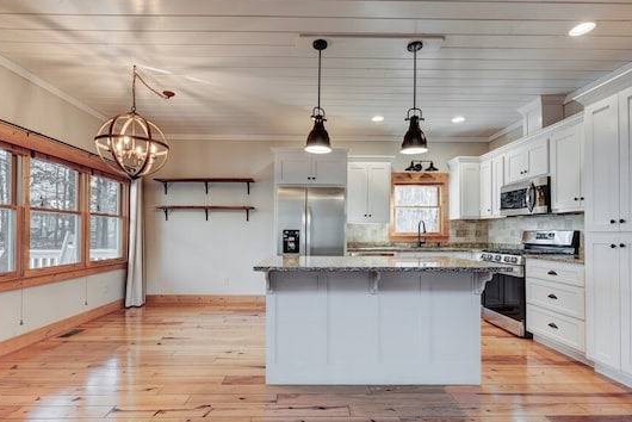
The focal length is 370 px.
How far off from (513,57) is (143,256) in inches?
205

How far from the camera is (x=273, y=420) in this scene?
2.15m

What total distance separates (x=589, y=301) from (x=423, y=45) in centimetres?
240

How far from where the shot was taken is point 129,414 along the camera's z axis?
2198mm

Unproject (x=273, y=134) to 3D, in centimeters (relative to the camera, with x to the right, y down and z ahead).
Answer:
(-64, -115, 561)

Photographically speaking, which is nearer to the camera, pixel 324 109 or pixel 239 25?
pixel 239 25

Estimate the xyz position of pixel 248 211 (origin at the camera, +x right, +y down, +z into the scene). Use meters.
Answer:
(-1.03, 0.01, 5.64)

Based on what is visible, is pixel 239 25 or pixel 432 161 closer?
pixel 239 25

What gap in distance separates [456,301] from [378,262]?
0.63m

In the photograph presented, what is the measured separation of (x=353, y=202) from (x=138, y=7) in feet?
11.7

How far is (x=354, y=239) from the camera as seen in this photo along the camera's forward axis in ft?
18.6

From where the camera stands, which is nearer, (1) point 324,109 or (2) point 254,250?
(1) point 324,109

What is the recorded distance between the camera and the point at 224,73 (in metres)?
3.51

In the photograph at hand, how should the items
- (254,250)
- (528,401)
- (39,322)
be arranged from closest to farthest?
(528,401), (39,322), (254,250)

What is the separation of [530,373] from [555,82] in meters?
2.77

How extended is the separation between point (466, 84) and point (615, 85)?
1285 millimetres

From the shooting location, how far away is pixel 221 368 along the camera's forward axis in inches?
116

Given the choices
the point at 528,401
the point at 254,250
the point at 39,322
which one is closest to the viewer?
the point at 528,401

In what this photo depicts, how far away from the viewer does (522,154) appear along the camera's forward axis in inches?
173

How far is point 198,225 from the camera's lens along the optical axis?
18.5 ft

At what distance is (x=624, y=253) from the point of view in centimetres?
264

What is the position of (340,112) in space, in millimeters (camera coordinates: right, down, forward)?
(295, -1205, 4636)

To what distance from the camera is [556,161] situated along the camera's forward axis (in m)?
3.85
